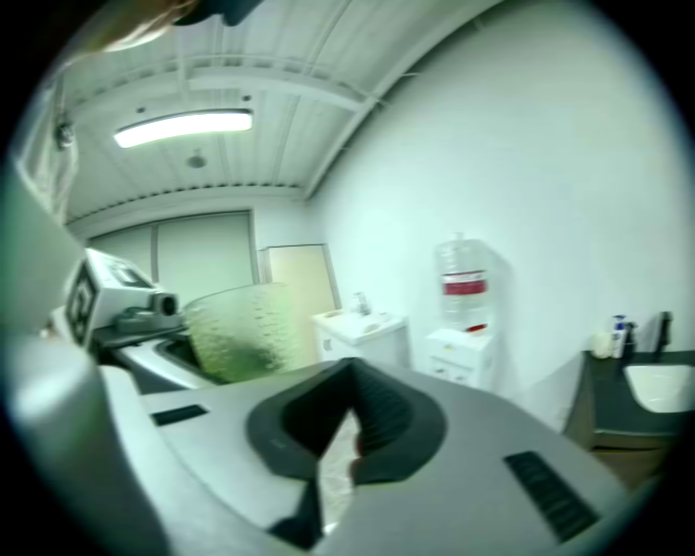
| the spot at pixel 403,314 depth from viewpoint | 1.3 metres. |
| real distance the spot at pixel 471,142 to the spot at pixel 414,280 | 1.0 metres. |
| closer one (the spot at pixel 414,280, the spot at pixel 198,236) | The spot at pixel 414,280. |
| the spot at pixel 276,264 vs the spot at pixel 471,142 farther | The spot at pixel 276,264. |
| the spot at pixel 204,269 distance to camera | 2.0 metres. |
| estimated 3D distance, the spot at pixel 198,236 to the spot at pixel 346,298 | 2.5 metres. |
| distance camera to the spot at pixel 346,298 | 2.1 metres. |
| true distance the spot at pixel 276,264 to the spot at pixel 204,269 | 1.2 metres. |
